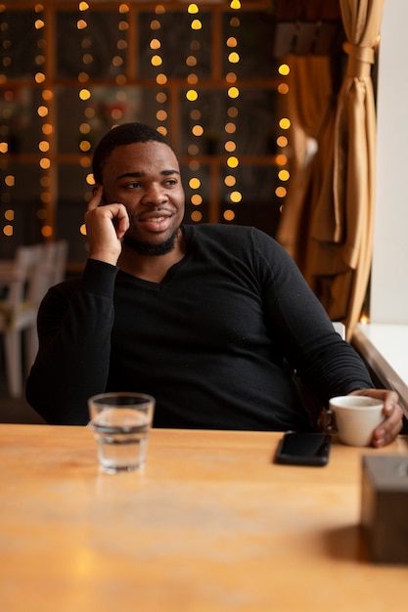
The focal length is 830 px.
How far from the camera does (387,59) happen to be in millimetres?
2756

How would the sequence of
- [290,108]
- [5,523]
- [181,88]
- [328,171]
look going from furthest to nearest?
[181,88] > [290,108] > [328,171] > [5,523]

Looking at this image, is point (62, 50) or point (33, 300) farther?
point (62, 50)

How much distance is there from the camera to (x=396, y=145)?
9.09ft

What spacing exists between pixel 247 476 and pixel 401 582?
1.20 ft

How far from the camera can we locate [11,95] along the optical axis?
22.9 feet

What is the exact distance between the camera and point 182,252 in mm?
2061

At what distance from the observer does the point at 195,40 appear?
22.5ft

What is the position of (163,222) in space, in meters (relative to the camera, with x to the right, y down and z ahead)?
(-0.10, -0.20, 2.00)

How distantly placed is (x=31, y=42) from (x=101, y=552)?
6673mm

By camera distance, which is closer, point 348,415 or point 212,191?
point 348,415

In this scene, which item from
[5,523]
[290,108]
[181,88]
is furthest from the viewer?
[181,88]

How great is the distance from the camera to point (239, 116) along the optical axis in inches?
271

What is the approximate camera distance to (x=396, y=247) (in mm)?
2811

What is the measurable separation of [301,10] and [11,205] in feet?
14.8

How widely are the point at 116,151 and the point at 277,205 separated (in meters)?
4.90

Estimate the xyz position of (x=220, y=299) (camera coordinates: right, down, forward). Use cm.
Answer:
(4, -2, 196)

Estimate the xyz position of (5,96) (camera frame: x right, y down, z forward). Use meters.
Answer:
(-1.68, -1.78, 7.00)

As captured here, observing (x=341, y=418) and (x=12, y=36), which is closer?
(x=341, y=418)

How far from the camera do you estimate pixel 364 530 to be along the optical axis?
0.94 metres

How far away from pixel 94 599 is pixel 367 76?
225 cm

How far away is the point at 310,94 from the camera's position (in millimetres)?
3988

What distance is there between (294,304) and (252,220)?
4979 millimetres
